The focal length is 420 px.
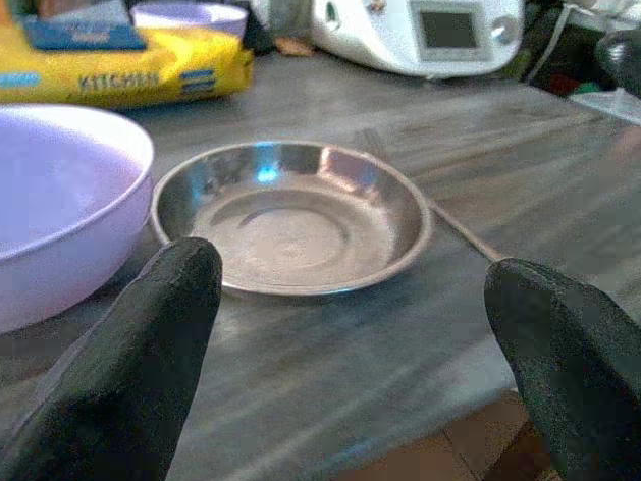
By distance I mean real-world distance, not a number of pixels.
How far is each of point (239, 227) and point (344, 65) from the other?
0.44 metres

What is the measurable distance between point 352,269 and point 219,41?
0.29 metres

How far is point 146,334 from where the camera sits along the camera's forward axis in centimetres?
6.4

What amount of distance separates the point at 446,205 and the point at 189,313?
26.2 cm

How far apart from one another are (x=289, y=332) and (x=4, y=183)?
0.542ft

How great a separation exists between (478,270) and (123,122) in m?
0.22

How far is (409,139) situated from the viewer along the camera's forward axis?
1.337ft

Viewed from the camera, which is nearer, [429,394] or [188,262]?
[188,262]

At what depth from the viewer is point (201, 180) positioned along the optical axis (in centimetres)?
26.2

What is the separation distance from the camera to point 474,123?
18.14 inches

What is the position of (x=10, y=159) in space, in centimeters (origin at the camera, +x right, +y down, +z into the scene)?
(-16.1, -4.2, 21.6)

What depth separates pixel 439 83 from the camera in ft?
1.91

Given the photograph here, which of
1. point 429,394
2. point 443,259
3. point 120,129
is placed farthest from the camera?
point 443,259

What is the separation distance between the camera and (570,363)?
69 mm

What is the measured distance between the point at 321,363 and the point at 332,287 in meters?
0.04

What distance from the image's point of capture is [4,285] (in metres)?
0.14

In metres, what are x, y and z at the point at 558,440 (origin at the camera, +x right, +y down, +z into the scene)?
(0.043, 0.036, 0.073)

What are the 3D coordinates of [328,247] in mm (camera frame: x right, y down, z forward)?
(5, 4, 253)

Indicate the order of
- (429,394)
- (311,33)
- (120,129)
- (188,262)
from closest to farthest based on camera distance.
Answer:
(188,262) < (429,394) < (120,129) < (311,33)

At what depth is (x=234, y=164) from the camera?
280 millimetres

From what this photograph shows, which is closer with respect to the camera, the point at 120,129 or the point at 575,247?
the point at 120,129

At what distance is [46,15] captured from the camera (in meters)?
0.46
